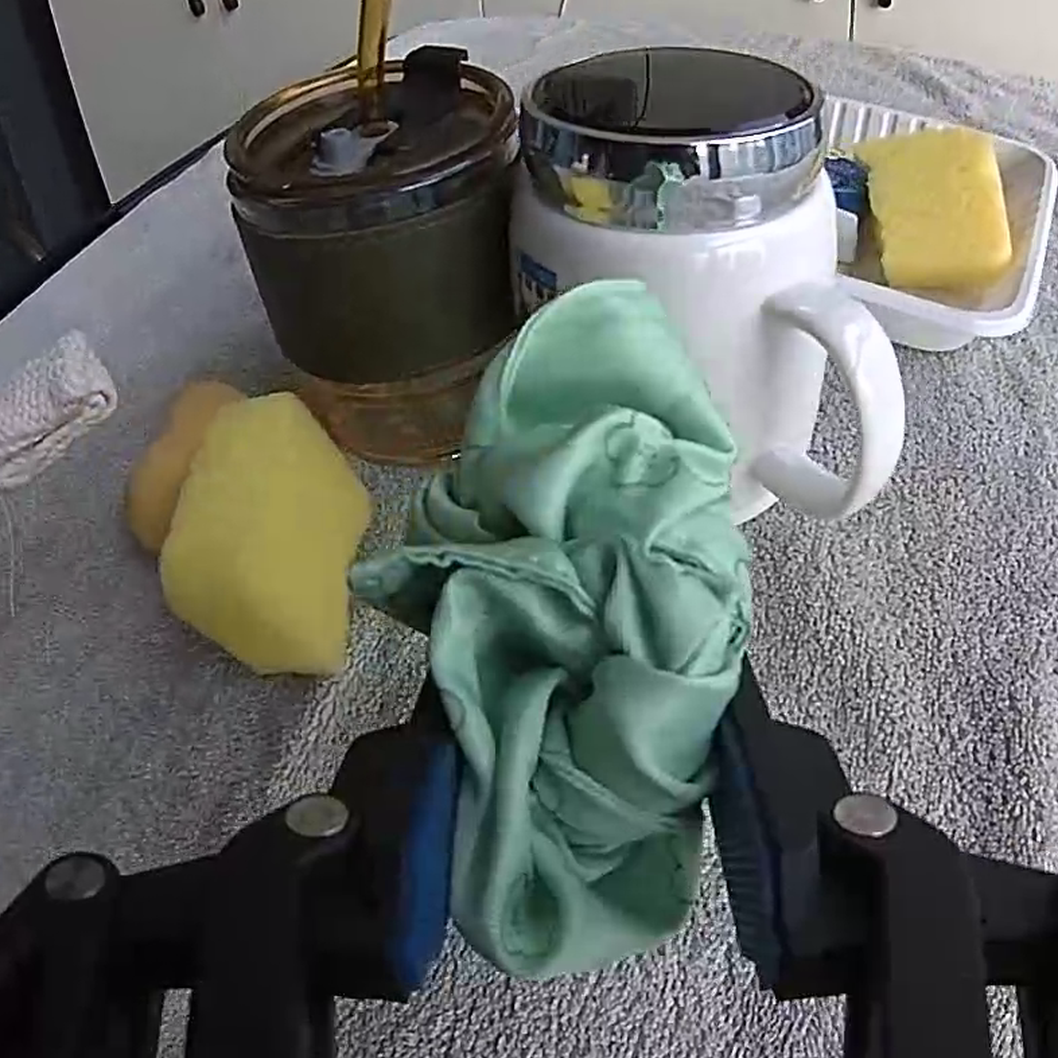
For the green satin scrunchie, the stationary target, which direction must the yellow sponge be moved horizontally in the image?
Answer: right
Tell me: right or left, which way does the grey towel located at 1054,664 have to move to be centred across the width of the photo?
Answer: left
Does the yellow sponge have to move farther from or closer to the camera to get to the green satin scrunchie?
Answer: closer
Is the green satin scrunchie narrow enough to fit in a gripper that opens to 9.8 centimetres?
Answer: yes
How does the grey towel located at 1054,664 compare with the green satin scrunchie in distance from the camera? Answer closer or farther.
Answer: farther
